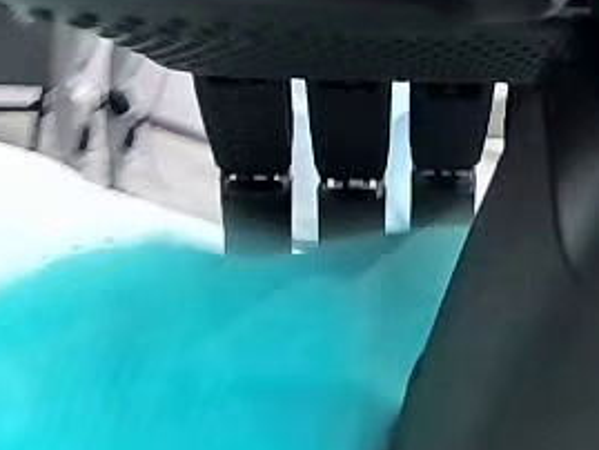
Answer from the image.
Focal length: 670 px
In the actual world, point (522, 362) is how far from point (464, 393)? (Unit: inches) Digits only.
0.3
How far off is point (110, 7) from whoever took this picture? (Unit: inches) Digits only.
2.6
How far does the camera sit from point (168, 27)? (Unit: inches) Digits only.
2.9
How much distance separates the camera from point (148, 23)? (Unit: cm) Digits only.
7.2
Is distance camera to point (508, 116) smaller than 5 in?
yes
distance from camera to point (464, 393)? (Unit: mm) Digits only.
63
